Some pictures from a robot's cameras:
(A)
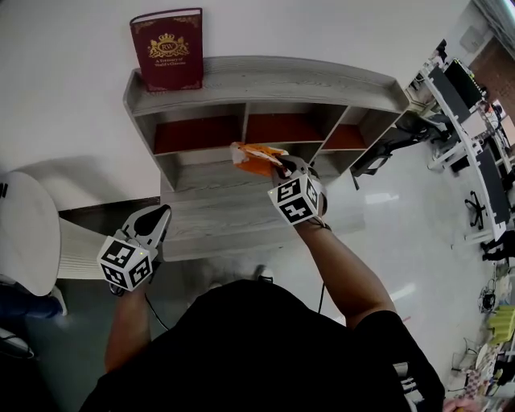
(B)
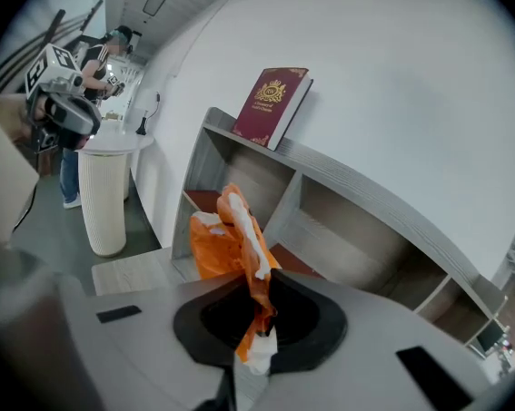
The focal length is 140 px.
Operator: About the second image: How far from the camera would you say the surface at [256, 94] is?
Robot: 32 cm
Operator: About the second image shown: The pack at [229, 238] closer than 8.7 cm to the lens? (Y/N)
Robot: N
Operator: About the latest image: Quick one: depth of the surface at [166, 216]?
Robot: 82 cm
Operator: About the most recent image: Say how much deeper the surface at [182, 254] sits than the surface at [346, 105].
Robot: 32 cm
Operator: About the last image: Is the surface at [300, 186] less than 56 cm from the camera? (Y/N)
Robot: Y
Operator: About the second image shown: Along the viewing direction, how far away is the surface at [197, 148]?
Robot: 37 cm
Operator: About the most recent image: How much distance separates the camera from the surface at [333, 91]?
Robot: 26 cm
